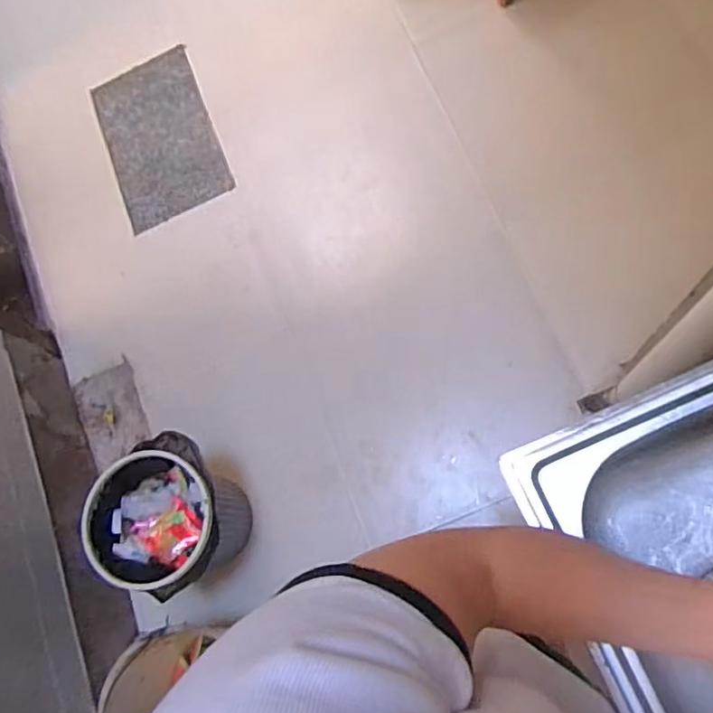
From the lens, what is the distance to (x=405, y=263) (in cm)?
146.0

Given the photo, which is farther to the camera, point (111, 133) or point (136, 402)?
point (111, 133)

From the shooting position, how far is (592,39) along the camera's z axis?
1639 millimetres

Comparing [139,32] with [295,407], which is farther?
[139,32]

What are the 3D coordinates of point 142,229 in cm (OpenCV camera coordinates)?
(-53.2, -31.0, 157.8)

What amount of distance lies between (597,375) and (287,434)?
71.7 centimetres

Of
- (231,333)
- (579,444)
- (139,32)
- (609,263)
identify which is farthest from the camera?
(139,32)

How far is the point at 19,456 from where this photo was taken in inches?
47.66

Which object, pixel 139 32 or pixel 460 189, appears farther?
pixel 139 32

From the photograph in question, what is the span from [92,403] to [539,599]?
1317 mm

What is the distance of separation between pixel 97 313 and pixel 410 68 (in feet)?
3.162

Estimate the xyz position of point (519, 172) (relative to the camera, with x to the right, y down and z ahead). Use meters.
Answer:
(0.378, -0.419, 1.450)

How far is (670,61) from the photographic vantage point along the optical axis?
1.527m

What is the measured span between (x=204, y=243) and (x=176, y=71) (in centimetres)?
44.1

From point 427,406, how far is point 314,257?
45.7 cm

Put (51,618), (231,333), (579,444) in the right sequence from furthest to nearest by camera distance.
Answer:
(231,333)
(51,618)
(579,444)

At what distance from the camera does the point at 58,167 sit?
5.315 ft

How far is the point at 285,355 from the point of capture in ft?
4.792

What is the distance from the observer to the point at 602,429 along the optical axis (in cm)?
62.9

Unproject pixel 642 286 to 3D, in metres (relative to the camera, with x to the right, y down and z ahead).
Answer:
(0.618, -0.146, 1.317)

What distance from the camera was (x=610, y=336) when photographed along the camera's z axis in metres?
1.349

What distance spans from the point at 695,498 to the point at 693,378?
202 mm

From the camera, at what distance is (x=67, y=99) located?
1.624 meters
